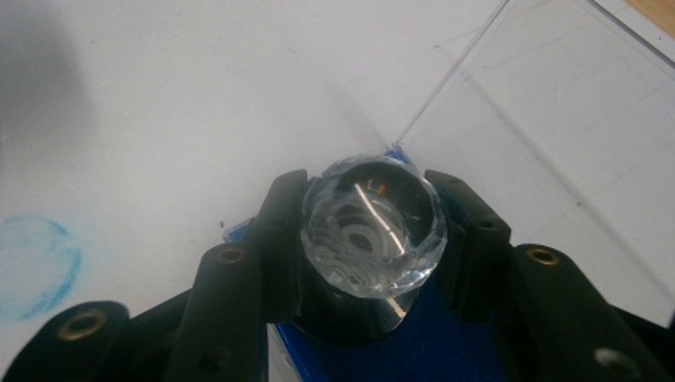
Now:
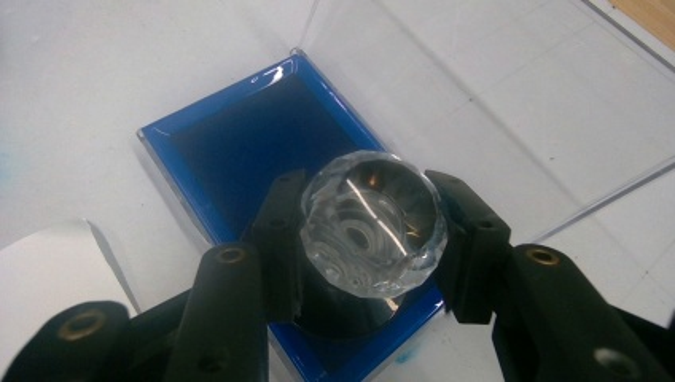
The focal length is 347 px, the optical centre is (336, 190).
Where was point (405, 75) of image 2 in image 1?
[504, 170]
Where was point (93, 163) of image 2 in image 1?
[173, 258]
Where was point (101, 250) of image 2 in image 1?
hidden
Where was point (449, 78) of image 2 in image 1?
[554, 176]
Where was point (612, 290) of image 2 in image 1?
out of view
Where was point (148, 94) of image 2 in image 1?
[232, 180]
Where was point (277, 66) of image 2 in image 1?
hidden
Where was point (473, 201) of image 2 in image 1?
on the gripper
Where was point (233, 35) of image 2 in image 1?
[320, 115]
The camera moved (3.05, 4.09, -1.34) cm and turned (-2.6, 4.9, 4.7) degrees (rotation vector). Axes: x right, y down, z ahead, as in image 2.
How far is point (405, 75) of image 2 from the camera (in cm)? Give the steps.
Match in image 1: (504, 170)
Lens distortion: small
With the camera's turn undone = (504, 170) rotated by (2.6, -4.9, -4.7) degrees = (467, 143)
Disparity in y = 143 - 75 = 68 px
Pixels from centre = 143 - 190 = -47 px
Depth = (focal length · move down - pixels from centre · move ahead) / disparity = (347 · 4.09 - (-47) · (-1.34)) / 68 = (1419.23 - 62.98) / 68 = 1356.25 / 68 = 19.9 cm
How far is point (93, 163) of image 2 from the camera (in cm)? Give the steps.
Match in image 1: (173, 258)
Lens distortion: small
With the camera's turn undone = (173, 258) rotated by (2.6, -4.9, -4.7) degrees = (143, 259)
Disparity in y = 259 - 163 = 96 px
Pixels from centre = 259 - 190 = 69 px
Depth = (focal length · move down - pixels from centre · move ahead) / disparity = (347 · 4.09 - 69 · (-1.34)) / 96 = (1419.23 - (-92.46)) / 96 = 1511.69 / 96 = 15.7 cm
